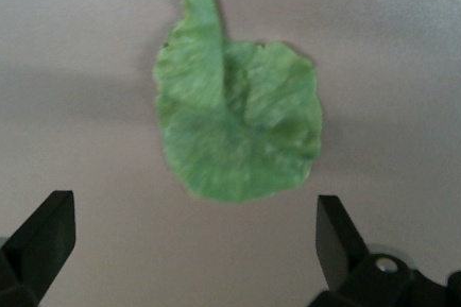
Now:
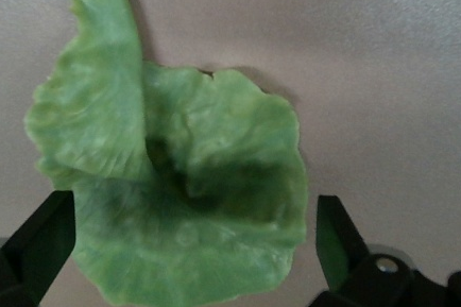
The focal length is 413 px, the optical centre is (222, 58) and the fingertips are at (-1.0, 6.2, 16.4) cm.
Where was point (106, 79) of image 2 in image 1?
[201, 46]
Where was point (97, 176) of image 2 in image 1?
[192, 107]
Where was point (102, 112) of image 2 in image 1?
[198, 66]
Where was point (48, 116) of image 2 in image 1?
[166, 68]
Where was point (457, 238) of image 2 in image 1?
[420, 156]
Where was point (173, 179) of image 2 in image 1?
[237, 111]
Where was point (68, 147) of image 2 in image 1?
[177, 87]
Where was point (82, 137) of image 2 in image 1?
[186, 81]
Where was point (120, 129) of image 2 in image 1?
[209, 77]
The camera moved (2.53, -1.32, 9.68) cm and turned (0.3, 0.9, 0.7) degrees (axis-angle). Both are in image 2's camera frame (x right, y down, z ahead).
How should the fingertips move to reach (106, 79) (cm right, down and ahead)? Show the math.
In image 1: (201, 46)
Lens distortion: small
Corrected for the turn = (201, 46) rotated by (-0.3, -0.9, -0.7) degrees = (194, 48)
Disparity in x = 194 - 106 = 88 px
Pixels from centre = 194 - 222 = -28 px
Depth = (focal length * move right - pixels from centre * move ahead) / disparity = (413 * 2.53 - (-28) * 9.68) / 88 = (1044.89 - (-271.04)) / 88 = 1315.93 / 88 = 15.0 cm
Right of the camera = (x - centre x) * depth / focal length = (106 - 222) * 15.0 / 413 = -4.2 cm
Down from the camera = (y - centre y) * depth / focal length = (79 - 58) * 15.0 / 413 = 0.8 cm
From the fingertips = (right, down, depth) - fingertips = (-4.2, 0.8, 15.0) - (-1.0, 6.2, 16.4) = (-3.2, -5.4, -1.4) cm
Is that point where the fingertips would close? no
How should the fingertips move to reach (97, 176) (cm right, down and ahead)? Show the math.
In image 1: (192, 107)
Lens distortion: small
Corrected for the turn = (192, 107) rotated by (-0.3, -0.9, -0.7) degrees = (186, 110)
Disparity in x = 186 - 97 = 89 px
Pixels from centre = 186 - 222 = -36 px
Depth = (focal length * move right - pixels from centre * move ahead) / disparity = (413 * 2.53 - (-36) * 9.68) / 89 = (1044.89 - (-348.48)) / 89 = 1393.37 / 89 = 15.7 cm
Right of the camera = (x - centre x) * depth / focal length = (97 - 222) * 15.7 / 413 = -4.8 cm
Down from the camera = (y - centre y) * depth / focal length = (176 - 58) * 15.7 / 413 = 4.5 cm
From the fingertips = (right, down, depth) - fingertips = (-4.8, 4.5, 15.7) - (-1.0, 6.2, 16.4) = (-3.8, -1.7, -0.7) cm
Is that point where the fingertips would close? no
